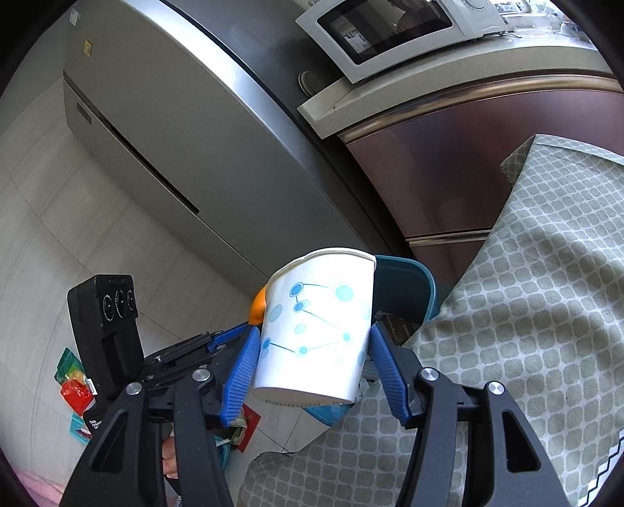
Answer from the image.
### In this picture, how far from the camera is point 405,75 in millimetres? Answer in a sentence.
The camera sees point 405,75 at a depth of 293mm.

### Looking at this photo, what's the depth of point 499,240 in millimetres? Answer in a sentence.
The photo places point 499,240 at a depth of 131mm.

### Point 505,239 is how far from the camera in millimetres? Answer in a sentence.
Point 505,239 has a depth from the camera of 128mm.

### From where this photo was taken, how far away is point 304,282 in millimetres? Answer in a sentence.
Point 304,282 sits 122mm from the camera.

